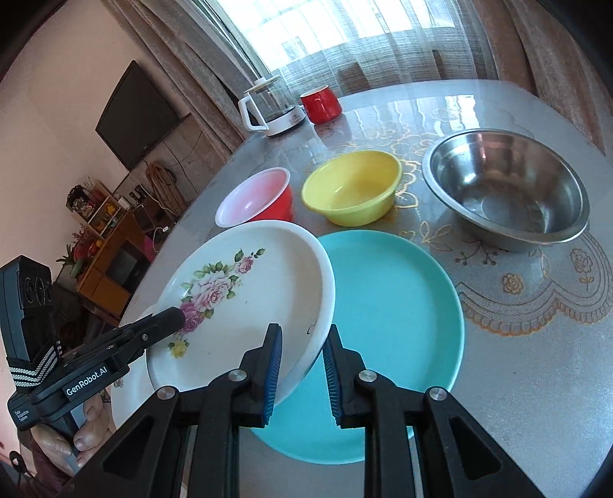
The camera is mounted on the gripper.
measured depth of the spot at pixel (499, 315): 127 millimetres
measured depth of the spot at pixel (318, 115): 490 millimetres
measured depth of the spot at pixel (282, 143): 537 millimetres
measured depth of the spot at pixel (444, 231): 193 millimetres
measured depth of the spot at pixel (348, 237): 228 millimetres
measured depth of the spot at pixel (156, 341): 140 millimetres
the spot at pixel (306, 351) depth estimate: 106 millimetres
